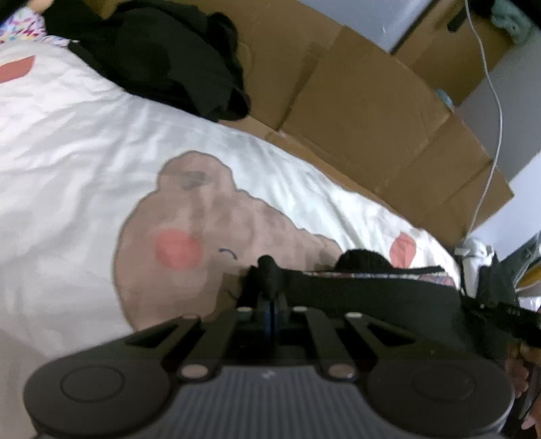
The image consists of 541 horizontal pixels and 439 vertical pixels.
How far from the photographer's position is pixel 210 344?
0.236 ft

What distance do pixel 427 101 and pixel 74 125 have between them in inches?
17.74

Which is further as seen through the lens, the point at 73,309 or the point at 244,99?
the point at 244,99

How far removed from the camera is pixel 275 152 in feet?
0.957

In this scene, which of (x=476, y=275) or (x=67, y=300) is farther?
(x=476, y=275)

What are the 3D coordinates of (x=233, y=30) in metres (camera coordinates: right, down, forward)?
(-0.051, -0.302, 0.268)

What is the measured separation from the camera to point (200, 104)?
0.853ft

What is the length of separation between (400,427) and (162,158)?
24.1 centimetres

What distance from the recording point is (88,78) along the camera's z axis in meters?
0.195

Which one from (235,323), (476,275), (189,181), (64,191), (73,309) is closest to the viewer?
(235,323)

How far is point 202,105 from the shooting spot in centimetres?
26.2

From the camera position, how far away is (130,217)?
16.6 centimetres

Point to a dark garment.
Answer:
[371, 297]

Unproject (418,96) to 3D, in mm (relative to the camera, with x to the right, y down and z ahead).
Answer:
(223, -212, 278)

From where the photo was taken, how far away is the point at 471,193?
344 mm

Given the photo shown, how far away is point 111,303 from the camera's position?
131mm

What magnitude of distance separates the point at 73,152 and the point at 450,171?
51.9cm

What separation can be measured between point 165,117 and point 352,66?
26.5 cm
